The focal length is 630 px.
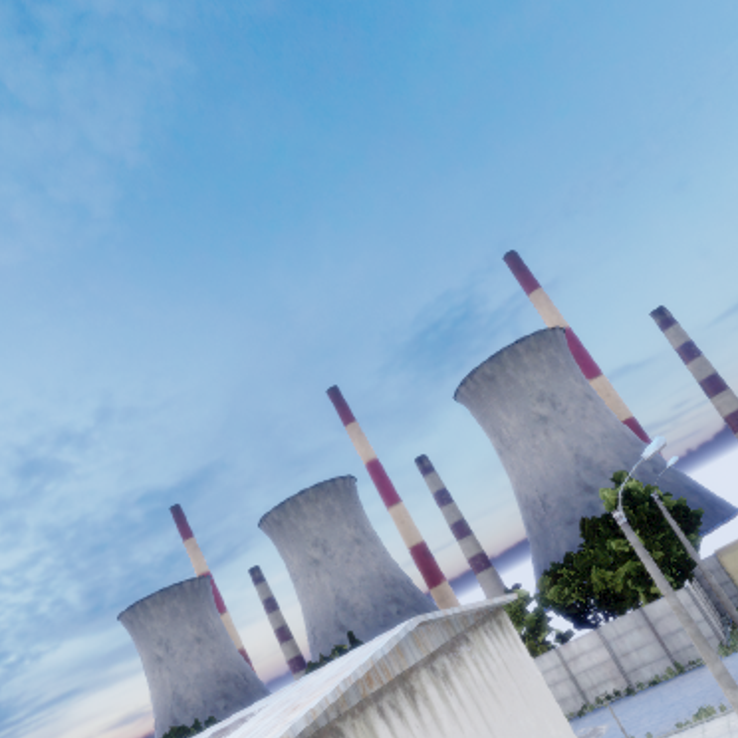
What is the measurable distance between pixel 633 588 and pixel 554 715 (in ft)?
67.4

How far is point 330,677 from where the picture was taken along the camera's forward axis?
43.1 feet

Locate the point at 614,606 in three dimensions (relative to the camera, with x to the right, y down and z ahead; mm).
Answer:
(15608, 15505, 39151)

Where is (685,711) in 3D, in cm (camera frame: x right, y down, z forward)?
(1425, 1565, 2710)

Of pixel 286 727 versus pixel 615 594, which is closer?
pixel 286 727

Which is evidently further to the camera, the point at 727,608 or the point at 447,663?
the point at 727,608

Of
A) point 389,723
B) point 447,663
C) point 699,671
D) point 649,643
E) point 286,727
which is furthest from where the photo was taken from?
point 649,643

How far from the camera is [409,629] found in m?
14.8

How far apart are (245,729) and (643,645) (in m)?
29.9

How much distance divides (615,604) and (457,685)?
27640 millimetres

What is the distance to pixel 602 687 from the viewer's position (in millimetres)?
35211

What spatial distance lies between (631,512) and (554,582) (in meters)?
6.84

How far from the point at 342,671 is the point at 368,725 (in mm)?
1212

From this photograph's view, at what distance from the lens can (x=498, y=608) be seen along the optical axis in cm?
2213

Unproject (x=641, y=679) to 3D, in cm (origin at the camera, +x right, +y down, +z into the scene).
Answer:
(1552, 1799, 3443)

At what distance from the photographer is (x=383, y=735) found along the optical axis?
12.5 m

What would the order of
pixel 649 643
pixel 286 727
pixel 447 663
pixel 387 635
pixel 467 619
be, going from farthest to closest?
pixel 649 643, pixel 467 619, pixel 447 663, pixel 387 635, pixel 286 727

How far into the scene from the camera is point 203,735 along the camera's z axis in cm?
1668

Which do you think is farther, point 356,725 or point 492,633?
point 492,633

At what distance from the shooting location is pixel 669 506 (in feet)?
145

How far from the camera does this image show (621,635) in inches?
1396

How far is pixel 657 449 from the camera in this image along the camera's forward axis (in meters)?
19.3

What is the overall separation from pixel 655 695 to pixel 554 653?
638cm
